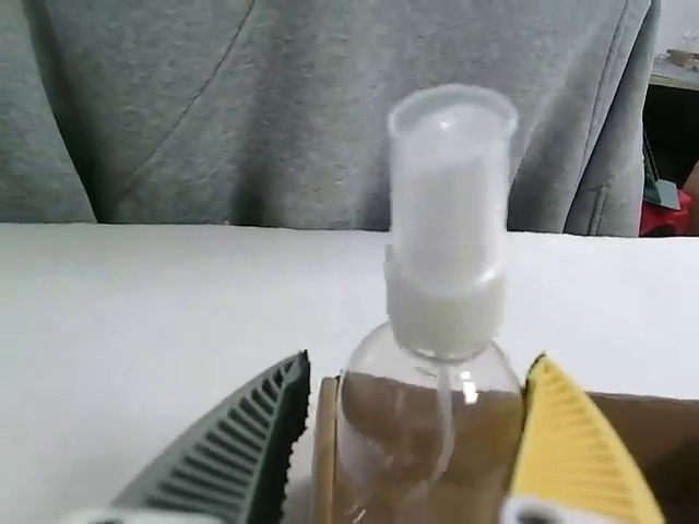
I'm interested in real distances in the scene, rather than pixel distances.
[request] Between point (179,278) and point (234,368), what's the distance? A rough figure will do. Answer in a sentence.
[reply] The estimated distance from point (234,368) to point (179,278) is 3 in.
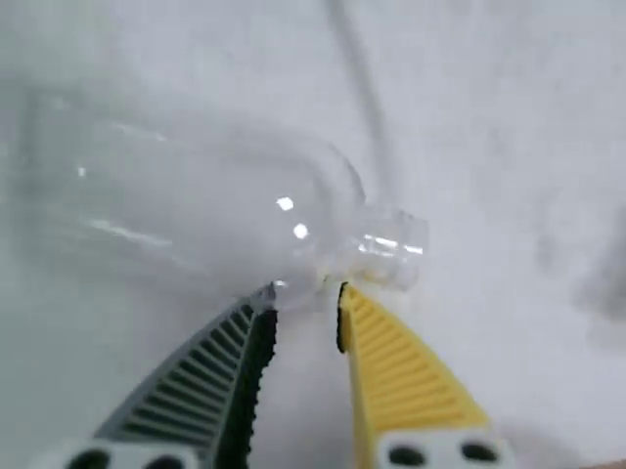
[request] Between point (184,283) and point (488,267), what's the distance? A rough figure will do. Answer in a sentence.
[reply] The estimated distance from point (488,267) to point (184,283) is 4 in.
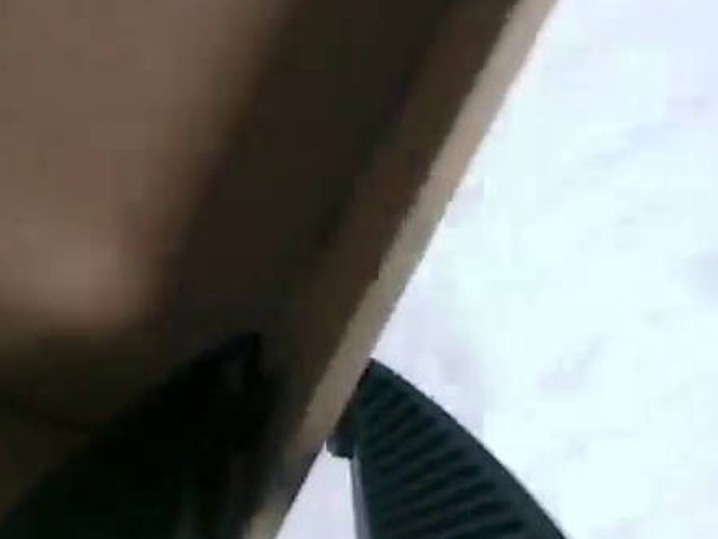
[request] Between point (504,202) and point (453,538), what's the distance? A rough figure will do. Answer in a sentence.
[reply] The estimated distance from point (453,538) to point (504,202) is 4 in.
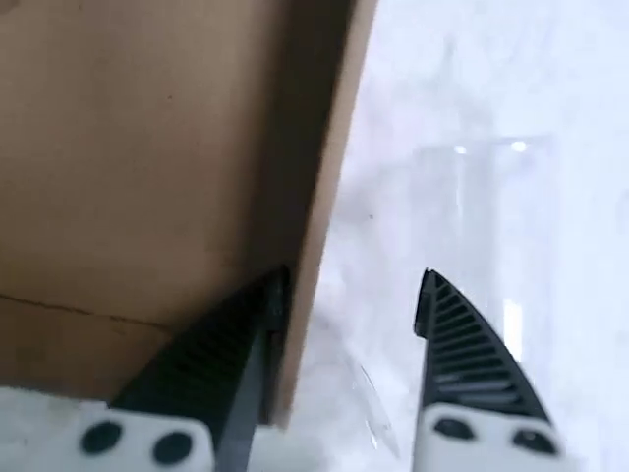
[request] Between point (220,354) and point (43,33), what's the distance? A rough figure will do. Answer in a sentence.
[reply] The estimated distance from point (43,33) to point (220,354) is 5 in.
